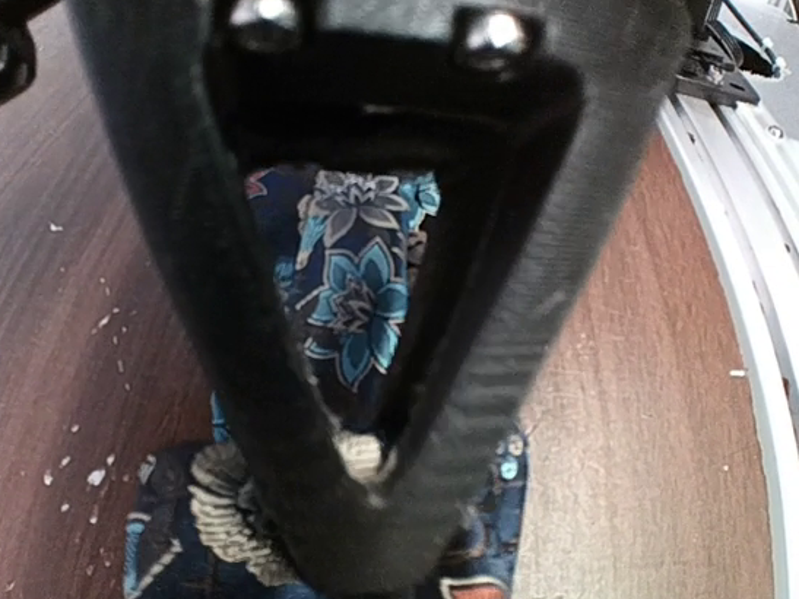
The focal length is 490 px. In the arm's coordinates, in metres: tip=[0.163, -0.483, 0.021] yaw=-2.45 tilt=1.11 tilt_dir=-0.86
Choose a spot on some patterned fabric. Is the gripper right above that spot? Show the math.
Patterned fabric: at (222, 574)
Going straight down, the gripper lands at: (349, 533)
Gap right in the picture ≈ -0.015 m
Gap up in the picture ≈ -0.013 m
Picture right, in the arm's axes = (cos(yaw), sin(yaw)) = (cos(-2.45), sin(-2.45)) = (-0.770, -0.638)
Picture up, in the arm's axes = (-sin(yaw), cos(yaw)) = (0.638, -0.770)
Move = gap right * picture right + gap up * picture up = -0.015 * (-0.770, -0.638) + (-0.013) * (0.638, -0.770) = (0.003, 0.020) m
Target = tip + move = (0.163, -0.483) + (0.003, 0.020) = (0.166, -0.463) m
Length of the move = sqrt(0.003^2 + 0.020^2) = 0.02022 m
Lined up (within 0.02 m)? 0.02022 >= 0.02, so no
